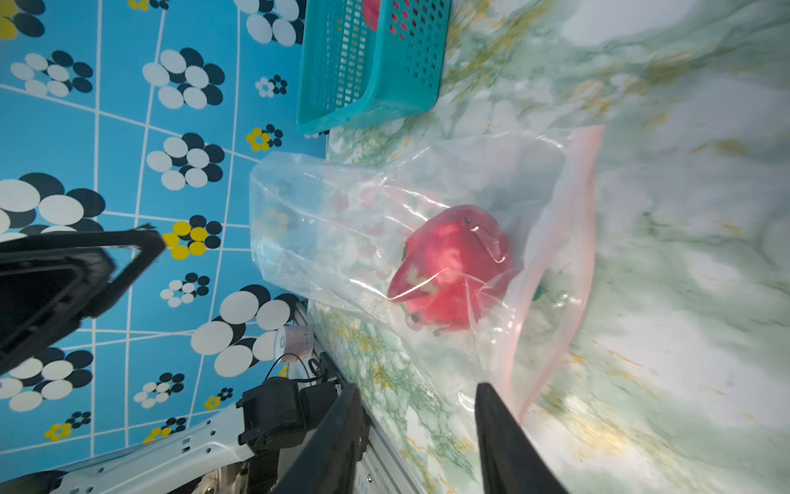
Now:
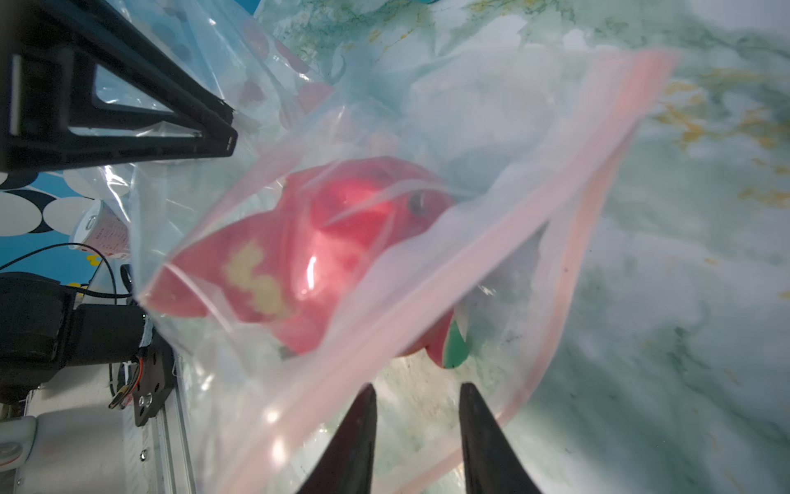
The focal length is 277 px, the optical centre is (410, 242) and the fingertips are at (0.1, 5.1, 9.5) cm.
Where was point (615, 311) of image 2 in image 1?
[609, 222]
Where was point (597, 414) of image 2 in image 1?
[625, 284]
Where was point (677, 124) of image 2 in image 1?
[594, 106]
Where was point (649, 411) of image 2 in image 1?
[651, 266]
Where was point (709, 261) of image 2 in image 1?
[642, 168]
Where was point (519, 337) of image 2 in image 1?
[567, 266]
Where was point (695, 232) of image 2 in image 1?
[628, 157]
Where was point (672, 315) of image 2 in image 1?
[638, 207]
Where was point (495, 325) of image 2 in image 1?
[552, 268]
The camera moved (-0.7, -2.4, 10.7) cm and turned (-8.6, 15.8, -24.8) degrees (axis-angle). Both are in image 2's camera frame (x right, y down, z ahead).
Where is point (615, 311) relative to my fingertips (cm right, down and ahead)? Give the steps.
Same point in image 1: (609, 222)
Lens distortion: small
With the camera's turn undone = (609, 222) rotated by (8.6, -15.8, 24.8) degrees = (512, 246)
Disparity in x = 512 − 615 = -103 px
Pixels from centre = 512 − 410 = 102 px
Depth = (focal length × move right − pixels from centre × move ahead) ÷ disparity = (277 × (-0.7) − 102 × 10.7) ÷ (-103) = (-193.9 − 1091.4) ÷ (-103) = -1285.3 ÷ (-103) = 12.5 cm
Right of the camera ≈ 9.3 cm
Down from the camera ≈ 2.9 cm
From the fingertips = (right, down, depth) − fingertips = (9.3, 2.9, 12.5) − (0.1, 5.1, 9.5) = (9.2, -2.2, 3.0) cm
Between the fingers? no
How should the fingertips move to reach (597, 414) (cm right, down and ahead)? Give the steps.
Same point in image 1: (625, 284)
Lens distortion: small
With the camera's turn undone = (625, 284) rotated by (8.6, -15.8, 24.8) degrees = (498, 298)
Disparity in y = 298 − 414 = -116 px
Pixels from centre = 298 − 242 = 56 px
Depth = (focal length × move down − pixels from centre × move ahead) ÷ disparity = (277 × (-2.4) − 56 × 10.7) ÷ (-116) = (-664.8 − 599.2) ÷ (-116) = -1264 ÷ (-116) = 10.9 cm
Right of the camera ≈ 7.3 cm
Down from the camera ≈ 6.4 cm
From the fingertips = (right, down, depth) − fingertips = (7.3, 6.4, 10.9) − (0.1, 5.1, 9.5) = (7.2, 1.3, 1.4) cm
Between the fingers? no
